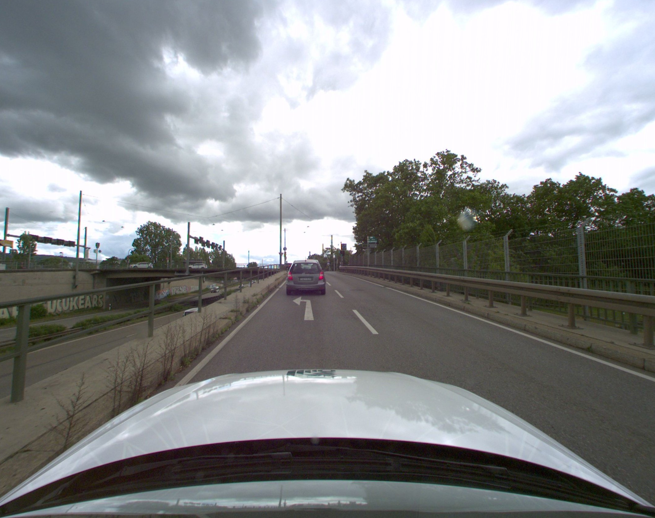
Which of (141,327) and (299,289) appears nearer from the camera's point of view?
(299,289)

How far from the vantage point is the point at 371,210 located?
101 feet

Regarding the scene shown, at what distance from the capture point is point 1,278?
31.2 m

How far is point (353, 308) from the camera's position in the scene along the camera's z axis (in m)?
9.69

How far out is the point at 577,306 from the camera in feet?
23.9

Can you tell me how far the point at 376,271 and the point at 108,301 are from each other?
4977 cm

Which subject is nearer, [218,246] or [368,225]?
[368,225]

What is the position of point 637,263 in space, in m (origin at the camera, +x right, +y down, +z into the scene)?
(5.83, 0.08, 6.09)

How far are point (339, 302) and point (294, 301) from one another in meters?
1.71

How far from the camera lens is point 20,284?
33.4 m

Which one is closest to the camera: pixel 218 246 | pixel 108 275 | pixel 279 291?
pixel 279 291

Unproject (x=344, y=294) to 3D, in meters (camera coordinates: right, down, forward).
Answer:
(0.72, 1.54, 13.16)

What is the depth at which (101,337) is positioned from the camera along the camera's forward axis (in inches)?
924

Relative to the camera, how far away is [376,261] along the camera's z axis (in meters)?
27.1

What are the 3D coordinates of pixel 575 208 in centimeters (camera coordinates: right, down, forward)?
(3963, -806, 5098)

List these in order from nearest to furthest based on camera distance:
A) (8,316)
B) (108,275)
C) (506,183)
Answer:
(8,316), (108,275), (506,183)

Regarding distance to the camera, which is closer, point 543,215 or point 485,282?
point 485,282

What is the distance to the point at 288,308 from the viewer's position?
950 centimetres

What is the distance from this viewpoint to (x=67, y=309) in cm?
4055

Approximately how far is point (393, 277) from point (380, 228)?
39.1 ft

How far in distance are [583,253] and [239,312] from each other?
326 inches

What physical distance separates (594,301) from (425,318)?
325 centimetres

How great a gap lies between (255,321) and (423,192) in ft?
117
